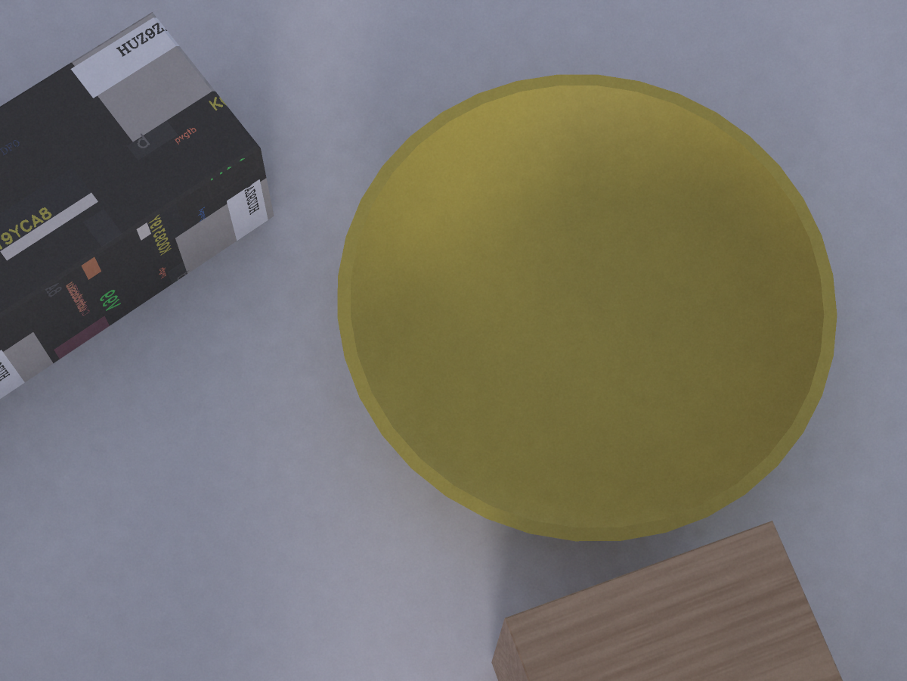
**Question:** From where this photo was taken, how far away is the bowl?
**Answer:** approx. 39 centimeters

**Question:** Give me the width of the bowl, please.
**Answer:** approx. 11 centimeters

